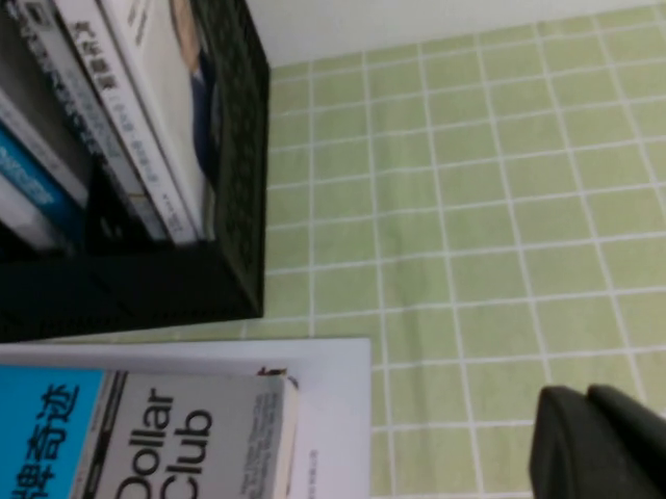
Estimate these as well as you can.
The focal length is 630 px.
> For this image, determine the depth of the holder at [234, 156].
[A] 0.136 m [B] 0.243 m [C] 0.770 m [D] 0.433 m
[D]
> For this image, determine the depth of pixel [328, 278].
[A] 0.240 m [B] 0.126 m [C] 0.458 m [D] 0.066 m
[C]
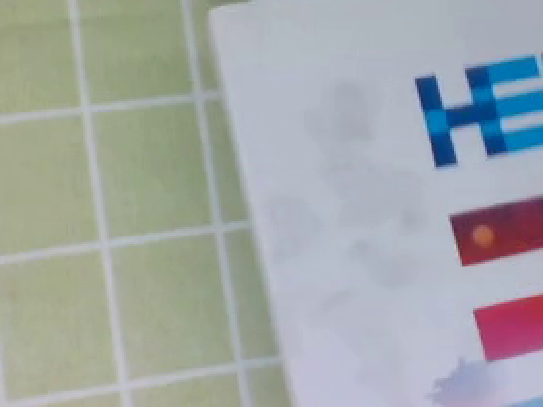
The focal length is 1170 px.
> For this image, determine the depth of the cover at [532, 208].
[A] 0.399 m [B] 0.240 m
[A]
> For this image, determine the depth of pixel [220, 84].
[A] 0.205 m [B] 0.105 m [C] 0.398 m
[C]
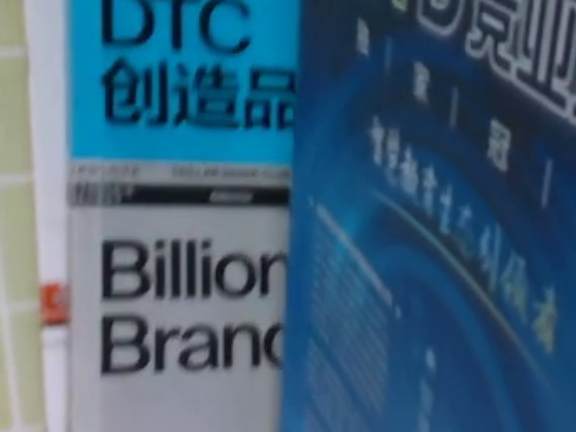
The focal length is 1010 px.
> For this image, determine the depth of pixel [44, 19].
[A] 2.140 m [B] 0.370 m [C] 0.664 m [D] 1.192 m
[B]
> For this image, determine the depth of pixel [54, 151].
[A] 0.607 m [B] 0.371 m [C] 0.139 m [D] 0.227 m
[B]
